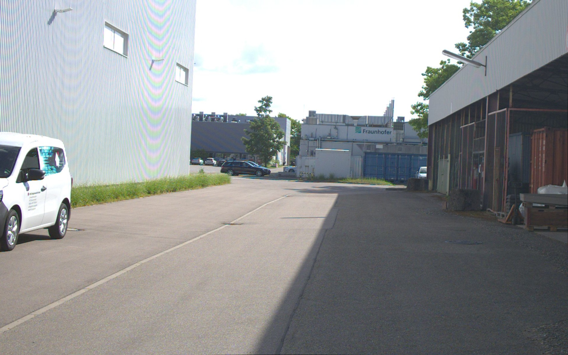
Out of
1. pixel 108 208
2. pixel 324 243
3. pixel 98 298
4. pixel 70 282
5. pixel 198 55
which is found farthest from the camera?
pixel 198 55

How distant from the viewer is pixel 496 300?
1152 centimetres

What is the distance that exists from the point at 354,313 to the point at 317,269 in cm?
407

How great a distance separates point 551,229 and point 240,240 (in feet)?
28.8

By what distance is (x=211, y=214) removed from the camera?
28367 millimetres

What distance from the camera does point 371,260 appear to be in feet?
52.0

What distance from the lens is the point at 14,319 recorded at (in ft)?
31.9

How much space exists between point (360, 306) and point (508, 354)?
2.76m

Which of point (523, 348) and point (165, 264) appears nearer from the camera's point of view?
point (523, 348)

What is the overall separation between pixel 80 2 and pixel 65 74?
9.54ft

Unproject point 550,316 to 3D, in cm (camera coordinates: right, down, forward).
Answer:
(273, 145, 1032)

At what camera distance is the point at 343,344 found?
8.67 metres

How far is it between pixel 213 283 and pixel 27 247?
15.5ft

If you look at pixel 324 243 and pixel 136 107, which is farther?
pixel 136 107

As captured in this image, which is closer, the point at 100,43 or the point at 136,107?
the point at 100,43

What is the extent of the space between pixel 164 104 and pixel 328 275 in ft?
122

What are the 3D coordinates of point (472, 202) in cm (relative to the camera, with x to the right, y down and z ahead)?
(632, 93, 3357)

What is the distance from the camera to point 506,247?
19.1 metres

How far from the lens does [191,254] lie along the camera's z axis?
16.7m

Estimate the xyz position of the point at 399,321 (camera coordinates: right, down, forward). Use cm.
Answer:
(115, 144, 996)

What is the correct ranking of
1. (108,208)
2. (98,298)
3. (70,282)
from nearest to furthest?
(98,298) → (70,282) → (108,208)

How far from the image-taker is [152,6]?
4641 centimetres

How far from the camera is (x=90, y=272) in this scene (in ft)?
44.6
